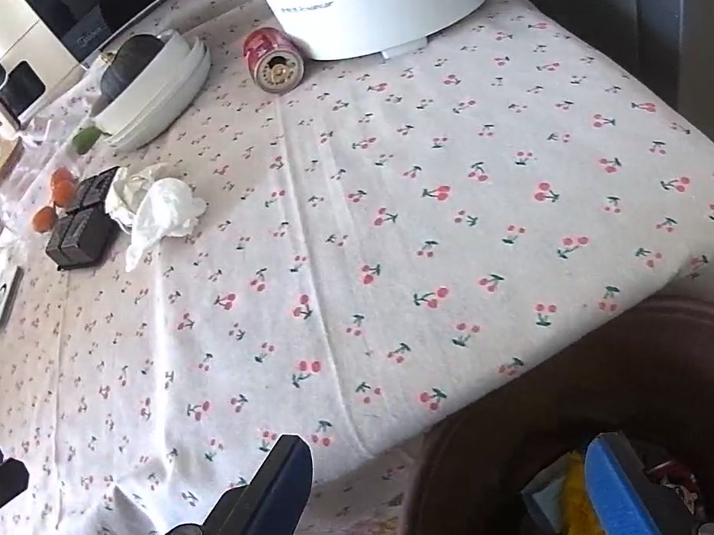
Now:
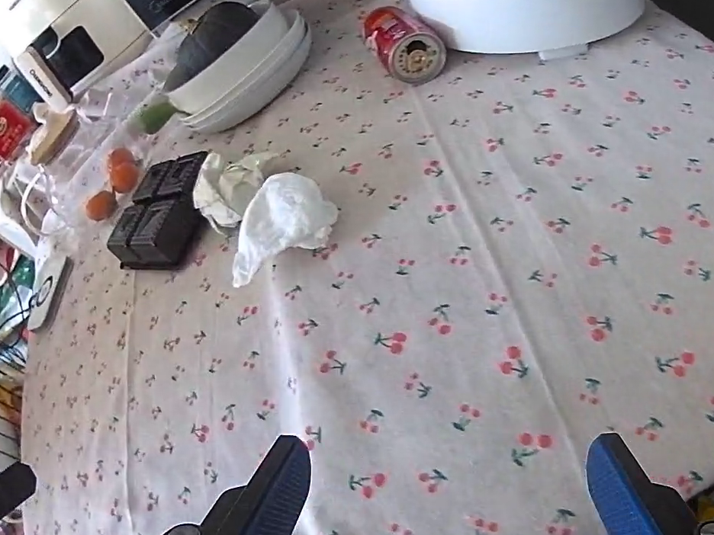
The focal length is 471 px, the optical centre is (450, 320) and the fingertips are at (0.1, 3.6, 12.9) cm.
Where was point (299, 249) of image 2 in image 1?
[173, 238]
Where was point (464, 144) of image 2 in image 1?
[303, 140]
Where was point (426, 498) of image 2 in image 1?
[233, 417]
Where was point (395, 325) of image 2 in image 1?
[229, 288]
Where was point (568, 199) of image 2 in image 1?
[370, 174]
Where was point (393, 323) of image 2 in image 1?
[229, 287]
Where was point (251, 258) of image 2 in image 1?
[138, 248]
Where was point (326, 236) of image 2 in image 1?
[191, 226]
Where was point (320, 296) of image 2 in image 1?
[185, 273]
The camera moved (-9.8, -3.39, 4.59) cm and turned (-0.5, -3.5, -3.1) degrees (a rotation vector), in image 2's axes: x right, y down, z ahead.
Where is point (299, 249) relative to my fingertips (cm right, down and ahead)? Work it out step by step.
Match in image 1: (173, 238)
Lens distortion: too large to triangulate
Depth by eye ≈ 29.8 cm
Right of the camera ≈ -10.0 cm
Down from the camera ≈ -4.7 cm
From the fingertips = (right, down, depth) − fingertips = (-10.0, -4.7, 29.8) − (0.1, 3.6, 12.9) = (-10.1, -8.3, 16.9) cm
If I closed now, would that point be between the fingertips? no
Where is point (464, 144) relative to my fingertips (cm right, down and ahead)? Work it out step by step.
Match in image 1: (303, 140)
Lens distortion: too large to triangulate
Depth by eye ≈ 30.5 cm
Right of the camera ≈ 1.0 cm
Down from the camera ≈ -12.0 cm
From the fingertips = (right, down, depth) − fingertips = (1.0, -12.0, 30.5) − (0.1, 3.6, 12.9) = (0.9, -15.6, 17.6) cm
If I closed now, would that point be between the fingertips? no
